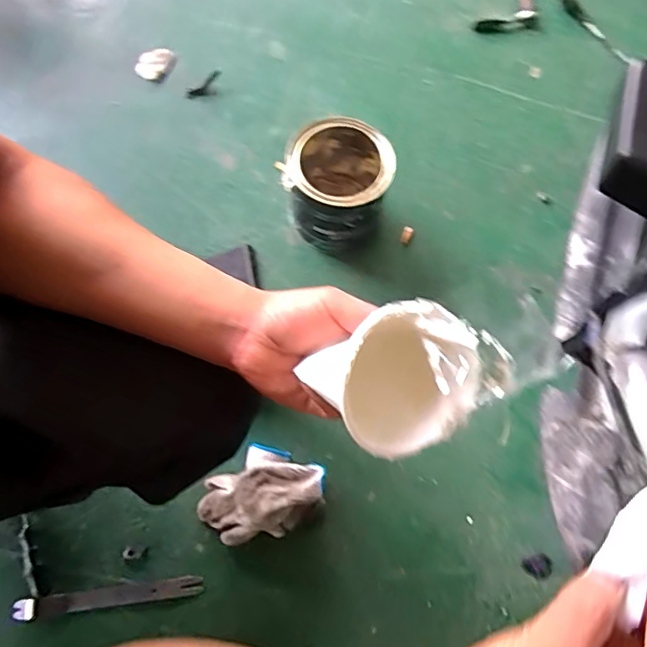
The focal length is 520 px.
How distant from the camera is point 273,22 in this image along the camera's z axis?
1064 millimetres

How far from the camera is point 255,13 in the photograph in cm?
107.5

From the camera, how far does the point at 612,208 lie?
73.3 centimetres

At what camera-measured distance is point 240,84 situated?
1003 millimetres

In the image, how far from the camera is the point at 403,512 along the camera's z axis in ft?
2.462

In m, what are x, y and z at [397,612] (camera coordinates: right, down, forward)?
(0.101, 0.389, 0.703)

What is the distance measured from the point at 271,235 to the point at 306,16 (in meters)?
0.523

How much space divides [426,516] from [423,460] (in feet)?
0.256

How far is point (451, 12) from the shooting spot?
1101 mm

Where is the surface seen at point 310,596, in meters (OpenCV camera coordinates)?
(-0.017, 0.368, 0.709)

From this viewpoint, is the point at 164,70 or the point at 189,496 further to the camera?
the point at 164,70

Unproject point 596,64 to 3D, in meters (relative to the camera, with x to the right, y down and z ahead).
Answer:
(0.579, -0.549, 1.056)

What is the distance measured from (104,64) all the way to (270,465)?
0.888 meters

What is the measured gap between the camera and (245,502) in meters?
0.676

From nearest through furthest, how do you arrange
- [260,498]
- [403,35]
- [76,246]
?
[76,246] < [260,498] < [403,35]

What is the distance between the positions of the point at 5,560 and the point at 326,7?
45.10 inches

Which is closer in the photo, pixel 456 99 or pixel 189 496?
pixel 189 496

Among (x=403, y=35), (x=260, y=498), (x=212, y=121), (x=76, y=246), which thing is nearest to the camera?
(x=76, y=246)

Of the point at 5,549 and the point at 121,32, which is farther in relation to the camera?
the point at 121,32

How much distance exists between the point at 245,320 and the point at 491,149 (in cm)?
78.4

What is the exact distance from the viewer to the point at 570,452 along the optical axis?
0.618m

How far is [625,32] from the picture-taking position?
1059 millimetres

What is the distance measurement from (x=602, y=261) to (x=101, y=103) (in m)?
0.926
